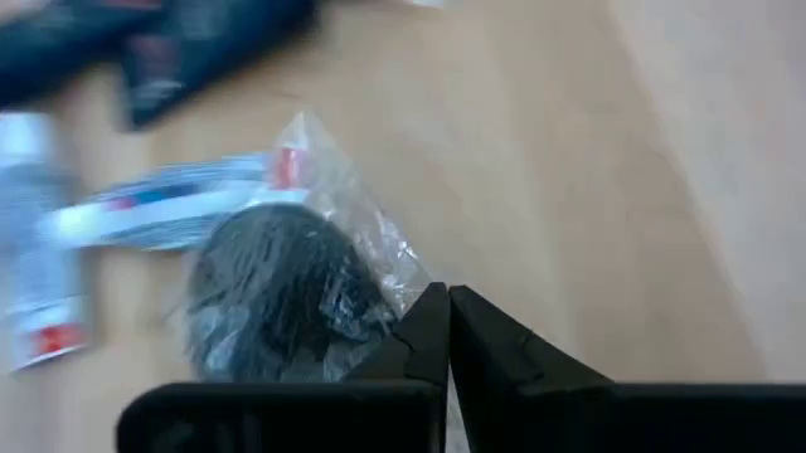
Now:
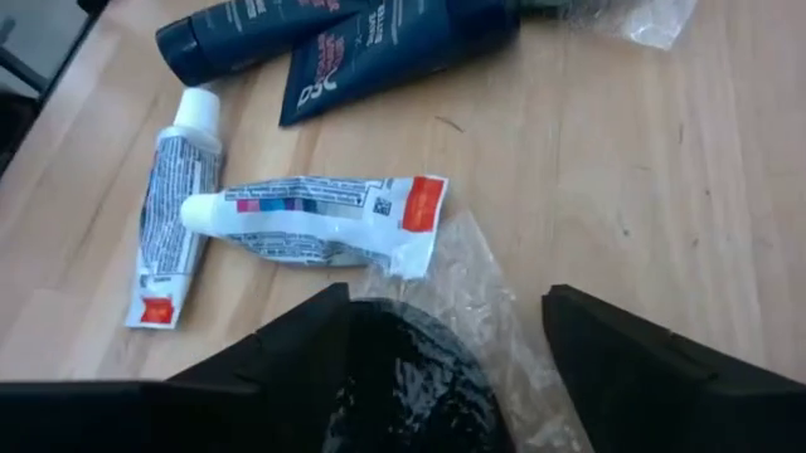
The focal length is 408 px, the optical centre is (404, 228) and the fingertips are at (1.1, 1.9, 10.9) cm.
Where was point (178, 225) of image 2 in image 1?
[39, 252]
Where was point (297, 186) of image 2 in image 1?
[168, 175]
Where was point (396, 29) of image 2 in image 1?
[210, 19]
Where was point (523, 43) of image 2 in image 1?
[326, 14]
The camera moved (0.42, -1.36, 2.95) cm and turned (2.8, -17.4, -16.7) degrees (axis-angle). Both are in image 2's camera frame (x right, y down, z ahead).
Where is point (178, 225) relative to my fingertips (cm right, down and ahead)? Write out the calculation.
Match in image 1: (39, 252)
Lens distortion: small
With the camera's turn undone = (39, 252) rotated by (-2.8, 17.4, 16.7) degrees = (222, 195)
Disparity in x = 222 − 178 = 44 px
Pixels from centre = 222 − 404 = -182 px
Depth = (focal length × move right − pixels from centre × move ahead) ÷ disparity = (408 × 0.42 − (-182) × 2.95) ÷ 44 = (171.36 − (-536.9)) ÷ 44 = 708.26 ÷ 44 = 16.1 cm
Right of the camera = (x − centre x) × depth ÷ focal length = (178 − 404) × 16.1 ÷ 408 = -8.9 cm
Down from the camera = (y − centre y) × depth ÷ focal length = (225 − 228) × 16.1 ÷ 408 = -0.1 cm
Offset = (right, down, depth) − fingertips = (-8.9, -0.1, 16.1) − (1.1, 1.9, 10.9) = (-10.0, -2.0, 5.2) cm
Between the fingers? no
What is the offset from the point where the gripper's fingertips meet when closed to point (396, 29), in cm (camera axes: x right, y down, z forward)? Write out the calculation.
Match in image 1: (210, 19)
Lens distortion: small, but the parallax is too slight for a reliable depth
Depth ≈ 14.7 cm
Right of the camera = (x − centre x) × depth ÷ focal length = (396 − 404) × 14.7 ÷ 408 = -0.3 cm
Down from the camera = (y − centre y) × depth ÷ focal length = (29 − 228) × 14.7 ÷ 408 = -7.2 cm
Offset = (right, down, depth) − fingertips = (-0.3, -7.2, 14.7) − (1.1, 1.9, 10.9) = (-1.4, -9.1, 3.8) cm
Between the fingers? no
